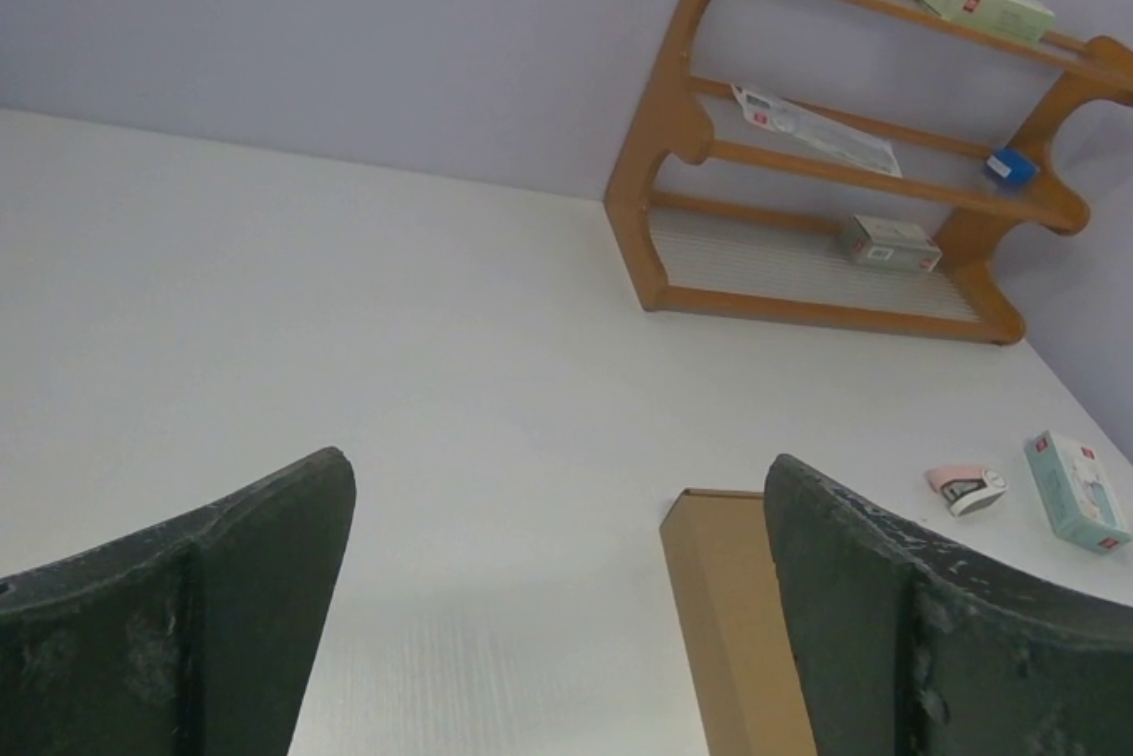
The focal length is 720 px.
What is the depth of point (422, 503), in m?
0.475
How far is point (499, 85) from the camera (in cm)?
68.9
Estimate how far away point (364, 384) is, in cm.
52.7
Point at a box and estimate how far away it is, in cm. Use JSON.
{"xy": [1085, 518], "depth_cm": 64.2}
